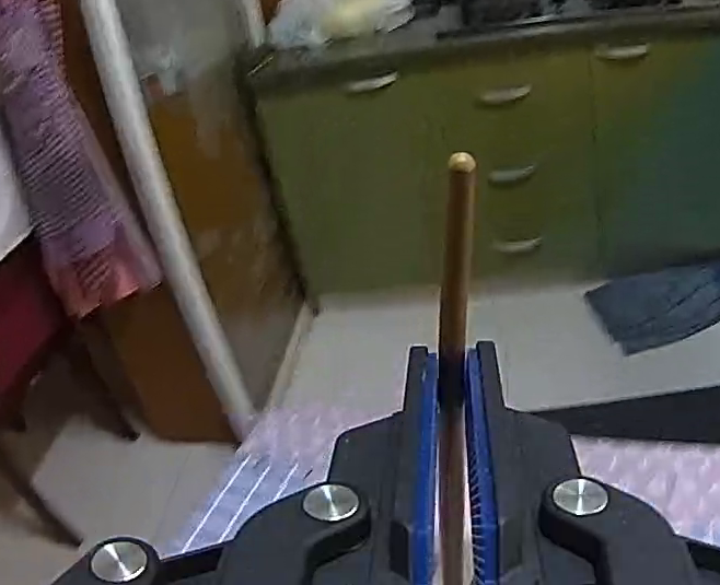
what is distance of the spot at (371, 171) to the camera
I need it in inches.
approx. 71in
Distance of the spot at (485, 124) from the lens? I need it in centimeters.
approx. 167cm
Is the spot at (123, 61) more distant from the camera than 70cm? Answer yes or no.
yes
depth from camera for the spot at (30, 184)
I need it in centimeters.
approx. 125cm
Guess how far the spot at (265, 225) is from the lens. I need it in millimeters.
approx. 1847mm
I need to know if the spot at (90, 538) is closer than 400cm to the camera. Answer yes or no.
yes
